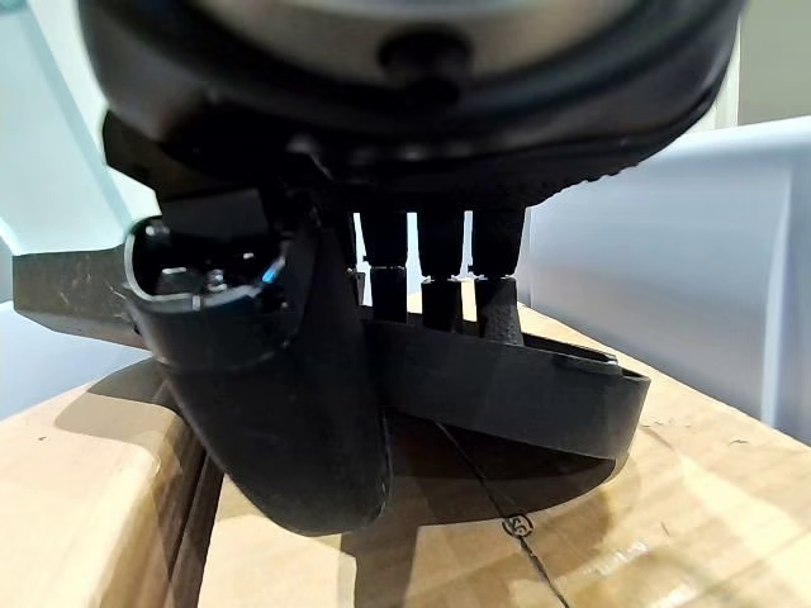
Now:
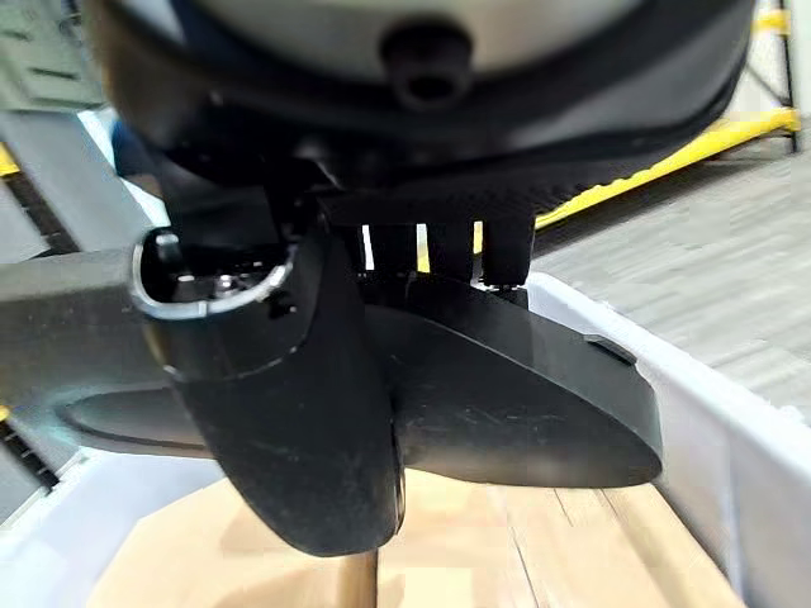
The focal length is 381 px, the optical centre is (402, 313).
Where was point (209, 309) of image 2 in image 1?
moved
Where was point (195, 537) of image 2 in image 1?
out of view
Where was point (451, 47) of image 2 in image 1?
on the gripper
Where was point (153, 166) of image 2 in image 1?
on the gripper
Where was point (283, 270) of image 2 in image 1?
moved
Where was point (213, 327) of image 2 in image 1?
on the gripper
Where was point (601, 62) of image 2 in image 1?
on the gripper
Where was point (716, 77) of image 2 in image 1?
on the gripper
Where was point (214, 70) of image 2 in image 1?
on the gripper
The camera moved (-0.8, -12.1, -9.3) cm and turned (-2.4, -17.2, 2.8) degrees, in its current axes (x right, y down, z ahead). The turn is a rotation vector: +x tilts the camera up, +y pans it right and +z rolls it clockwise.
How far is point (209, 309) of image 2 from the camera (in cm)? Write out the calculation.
Same point in image 1: it moved, so can't triangulate
Estimated depth ≈ 6.0 cm
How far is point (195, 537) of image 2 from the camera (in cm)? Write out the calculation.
Same point in image 1: out of view, so can't triangulate
Estimated depth ≈ 32.9 cm
